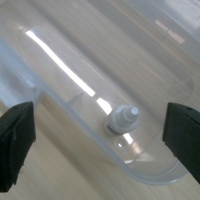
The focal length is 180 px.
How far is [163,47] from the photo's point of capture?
0.937ft

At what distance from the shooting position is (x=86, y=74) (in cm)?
25.8

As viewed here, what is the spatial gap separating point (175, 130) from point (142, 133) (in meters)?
0.155

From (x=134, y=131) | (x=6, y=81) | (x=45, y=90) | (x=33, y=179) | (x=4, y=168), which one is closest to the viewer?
(x=4, y=168)

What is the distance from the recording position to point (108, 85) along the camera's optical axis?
0.258m

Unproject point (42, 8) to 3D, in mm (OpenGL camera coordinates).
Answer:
(-92, 145, -278)

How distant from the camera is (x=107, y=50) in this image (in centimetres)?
27.3

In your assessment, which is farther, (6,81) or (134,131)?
(134,131)

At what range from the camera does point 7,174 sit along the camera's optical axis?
6.6 centimetres

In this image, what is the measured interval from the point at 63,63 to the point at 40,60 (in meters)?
0.034

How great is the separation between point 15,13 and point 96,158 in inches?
9.78

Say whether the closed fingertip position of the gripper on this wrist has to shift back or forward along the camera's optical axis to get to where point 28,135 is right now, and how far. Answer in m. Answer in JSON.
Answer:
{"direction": "back", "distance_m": 0.026}

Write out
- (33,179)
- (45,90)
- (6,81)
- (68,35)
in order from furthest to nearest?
(68,35) > (33,179) > (6,81) > (45,90)

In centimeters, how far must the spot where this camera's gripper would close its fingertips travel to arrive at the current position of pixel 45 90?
6.0

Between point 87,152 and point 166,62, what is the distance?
175mm

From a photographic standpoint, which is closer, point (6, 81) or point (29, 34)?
point (6, 81)

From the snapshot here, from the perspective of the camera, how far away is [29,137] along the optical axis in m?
0.088

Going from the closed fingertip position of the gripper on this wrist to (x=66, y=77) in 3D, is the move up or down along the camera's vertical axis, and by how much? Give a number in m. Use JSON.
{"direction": "up", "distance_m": 0.038}

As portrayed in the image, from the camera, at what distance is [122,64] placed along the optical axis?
0.269m

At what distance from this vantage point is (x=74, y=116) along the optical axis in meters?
0.241

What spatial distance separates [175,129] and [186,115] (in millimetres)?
11

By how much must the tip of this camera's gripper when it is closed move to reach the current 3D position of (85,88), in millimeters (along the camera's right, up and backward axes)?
(-18, 22, -140)

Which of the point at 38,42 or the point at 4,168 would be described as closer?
the point at 4,168

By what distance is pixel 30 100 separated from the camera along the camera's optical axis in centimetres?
16.7

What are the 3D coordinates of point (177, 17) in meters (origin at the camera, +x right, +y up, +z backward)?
(0.125, 0.132, -0.304)

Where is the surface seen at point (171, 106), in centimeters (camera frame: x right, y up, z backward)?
(3.7, -0.3, -9.8)

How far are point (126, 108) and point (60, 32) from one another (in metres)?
0.172
